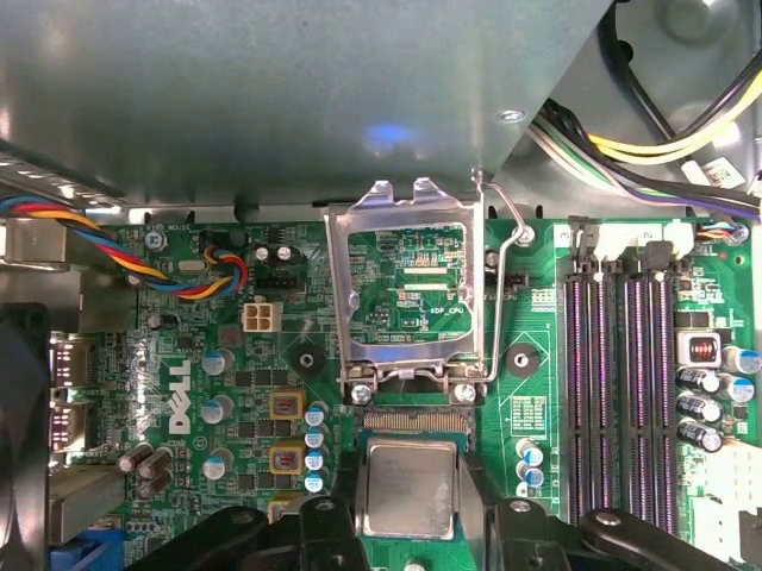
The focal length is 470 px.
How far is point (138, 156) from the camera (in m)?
0.124
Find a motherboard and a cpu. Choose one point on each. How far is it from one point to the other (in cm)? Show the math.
Motherboard: pixel (542, 406), depth ≈ 16.2 cm
Cpu: pixel (411, 485), depth ≈ 15.6 cm
Gap in the image plane ≈ 5.2 cm
Depth gap = 16.2 - 15.6 = 0.6 cm
Distance = √(gap in the image plane² + depth gap²) = √(5.2² + 0.6²) = 5.2 cm
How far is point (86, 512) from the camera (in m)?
0.146
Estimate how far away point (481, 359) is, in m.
0.156
